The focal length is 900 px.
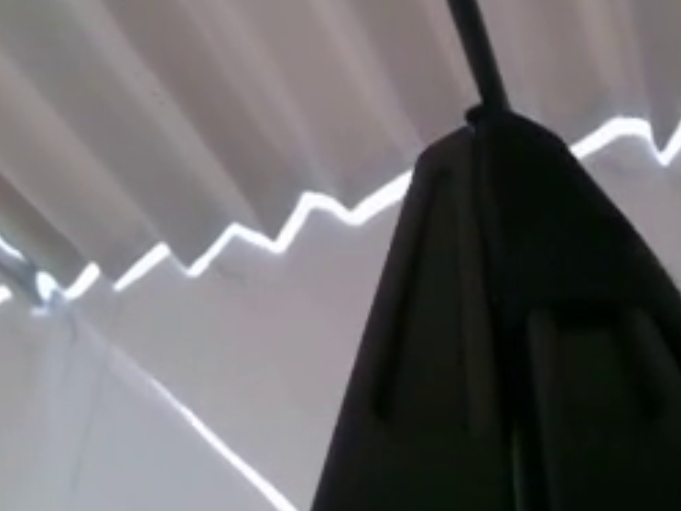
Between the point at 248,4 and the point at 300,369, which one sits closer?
the point at 248,4

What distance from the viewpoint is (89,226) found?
1543 mm

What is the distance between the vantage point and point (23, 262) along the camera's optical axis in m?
1.646

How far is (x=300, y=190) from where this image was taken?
4.888 feet

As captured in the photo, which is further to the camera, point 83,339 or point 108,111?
point 83,339

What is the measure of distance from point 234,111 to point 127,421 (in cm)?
55.2

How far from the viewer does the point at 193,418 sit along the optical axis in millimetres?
1477

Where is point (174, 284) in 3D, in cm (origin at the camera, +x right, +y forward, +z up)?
(-29.5, 163.5, -4.9)

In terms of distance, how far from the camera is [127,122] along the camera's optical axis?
4.430ft

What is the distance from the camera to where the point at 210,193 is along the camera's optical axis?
1475mm

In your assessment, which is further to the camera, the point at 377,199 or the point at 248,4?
the point at 377,199

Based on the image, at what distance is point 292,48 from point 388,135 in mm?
218

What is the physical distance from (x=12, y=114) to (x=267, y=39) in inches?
16.06

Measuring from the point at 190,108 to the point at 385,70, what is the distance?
0.300 meters

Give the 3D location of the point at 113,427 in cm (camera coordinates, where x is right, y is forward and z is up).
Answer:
(-37.0, 152.7, -27.9)

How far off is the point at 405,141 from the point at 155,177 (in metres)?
0.404

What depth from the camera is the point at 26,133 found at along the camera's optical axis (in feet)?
4.520

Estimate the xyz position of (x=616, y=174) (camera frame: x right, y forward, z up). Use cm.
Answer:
(44.3, 140.2, 13.0)

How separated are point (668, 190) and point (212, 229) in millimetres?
754

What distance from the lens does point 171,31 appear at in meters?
1.238

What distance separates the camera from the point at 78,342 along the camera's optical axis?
1.658 m
